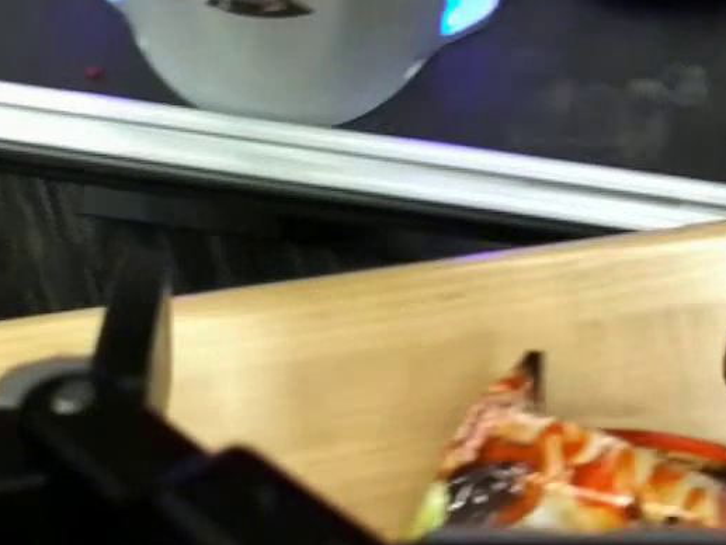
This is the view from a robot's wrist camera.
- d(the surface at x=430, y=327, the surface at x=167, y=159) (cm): 14
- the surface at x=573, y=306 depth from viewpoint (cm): 33
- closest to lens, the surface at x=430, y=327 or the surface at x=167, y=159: surface at x=430, y=327
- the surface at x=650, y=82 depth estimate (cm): 46
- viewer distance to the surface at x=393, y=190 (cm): 40
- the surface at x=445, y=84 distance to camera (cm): 45
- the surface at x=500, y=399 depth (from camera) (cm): 29
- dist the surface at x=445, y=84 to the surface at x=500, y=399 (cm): 19
